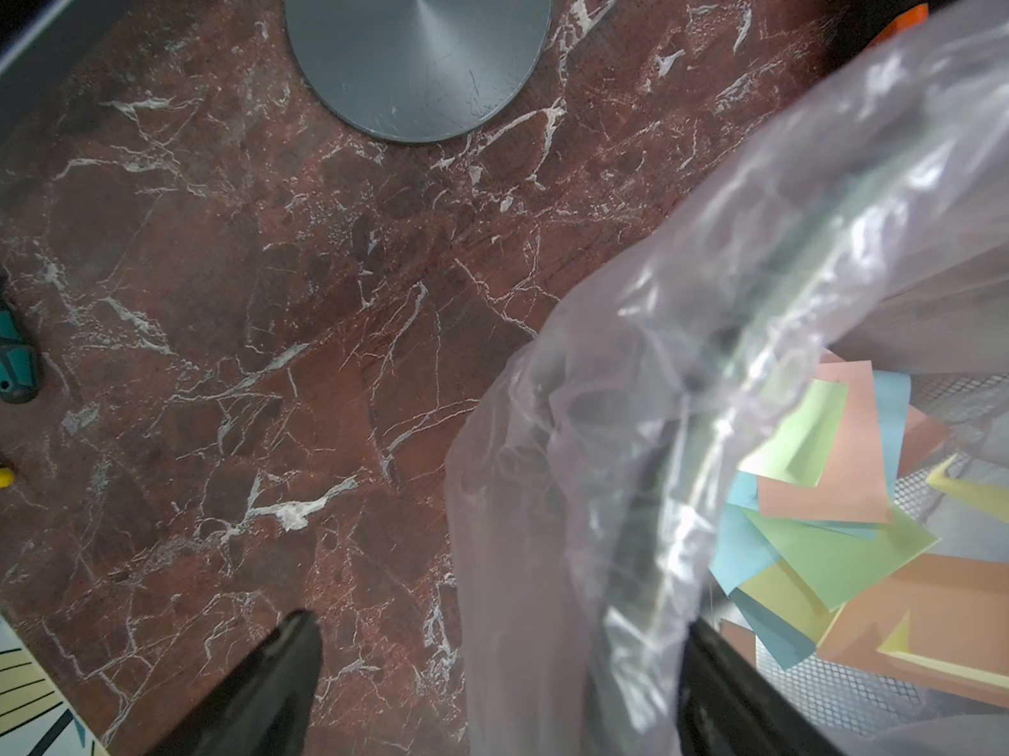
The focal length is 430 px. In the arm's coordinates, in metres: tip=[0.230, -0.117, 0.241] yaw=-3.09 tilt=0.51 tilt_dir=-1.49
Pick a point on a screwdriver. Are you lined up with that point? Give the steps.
Screwdriver: pixel (0, 340)
Going straight down, the gripper lands at: (494, 466)
Offset right in the picture ≈ -0.360 m
Offset up in the picture ≈ 0.089 m
Picture right, in the arm's axes = (cos(yaw), sin(yaw)) = (cos(-3.09), sin(-3.09)) = (-0.999, -0.052)
Picture up, in the arm's axes = (-sin(yaw), cos(yaw)) = (0.052, -0.999)
Move = offset right × picture right + offset up × picture up = -0.360 × (-0.999, -0.052) + 0.089 × (0.052, -0.999) = (0.364, -0.070) m
Goal = tip + move = (0.230, -0.117) + (0.364, -0.070) = (0.594, -0.187) m
Distance to move = √(0.364² + (-0.070)²) = 0.371 m
Lined up (within 0.02 m)? 0.371 ≥ 0.02, so no
